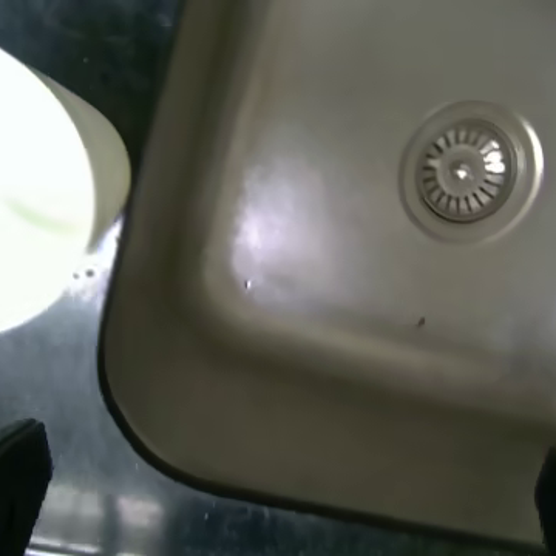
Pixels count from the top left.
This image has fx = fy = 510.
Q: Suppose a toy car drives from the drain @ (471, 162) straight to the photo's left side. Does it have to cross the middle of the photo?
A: Yes
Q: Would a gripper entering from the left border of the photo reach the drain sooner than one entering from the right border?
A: No
